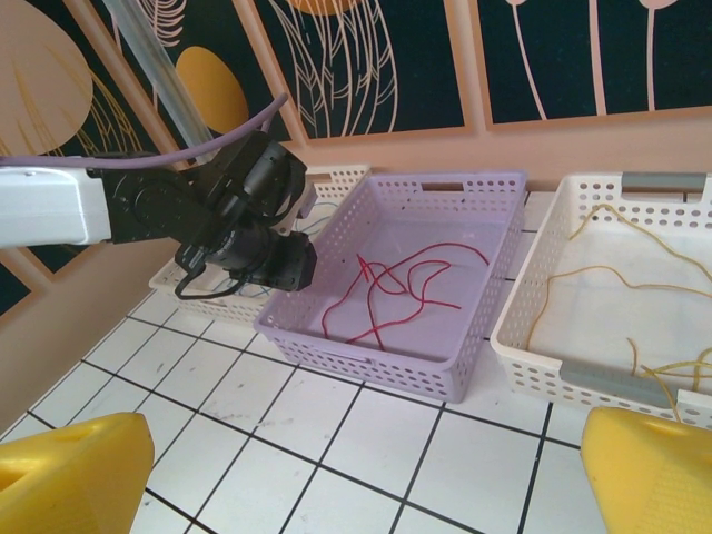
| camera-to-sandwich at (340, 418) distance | Can't see any sandwich |
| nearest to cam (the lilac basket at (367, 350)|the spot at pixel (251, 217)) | The spot at pixel (251, 217) |
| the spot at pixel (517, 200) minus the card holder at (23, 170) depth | No card holder in this image |
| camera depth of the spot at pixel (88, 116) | 779 mm |
